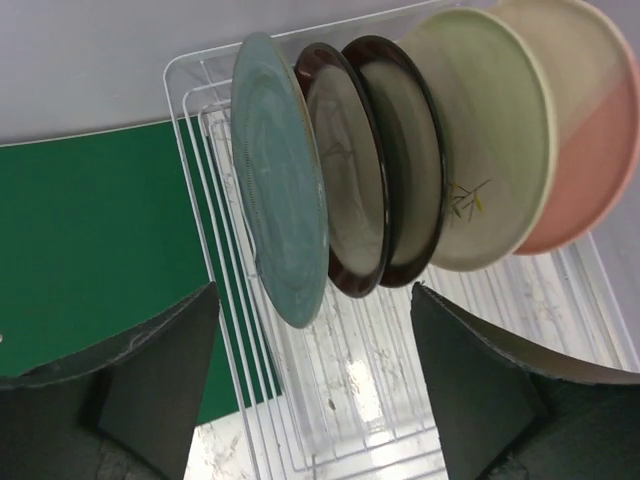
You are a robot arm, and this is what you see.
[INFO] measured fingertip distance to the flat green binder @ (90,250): 316 mm
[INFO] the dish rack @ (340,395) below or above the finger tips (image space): below
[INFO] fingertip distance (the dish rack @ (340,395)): 290 mm
